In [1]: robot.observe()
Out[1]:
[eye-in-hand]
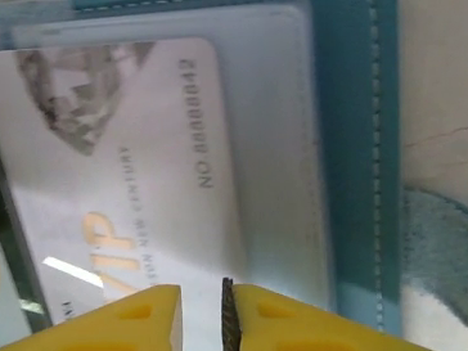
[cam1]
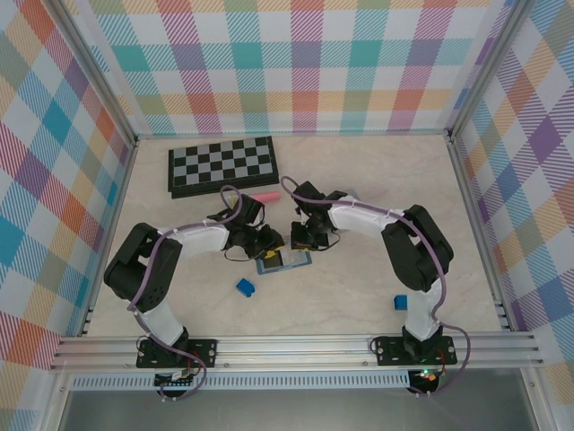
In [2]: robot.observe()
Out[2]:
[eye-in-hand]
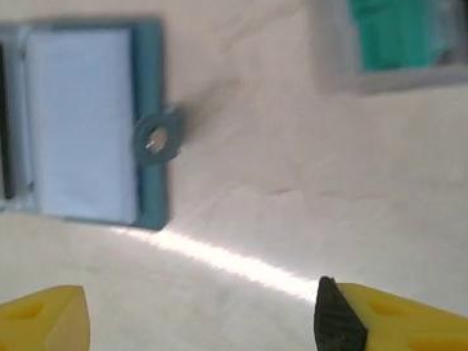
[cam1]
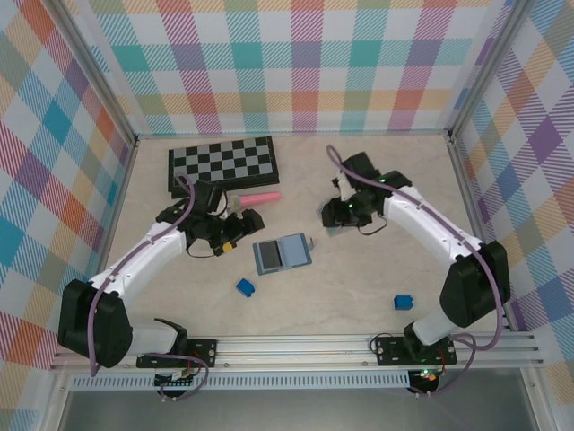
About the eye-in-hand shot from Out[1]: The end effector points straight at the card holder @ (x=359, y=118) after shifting 27 mm right and 33 mm up.
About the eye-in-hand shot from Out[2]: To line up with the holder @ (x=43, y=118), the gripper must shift left.
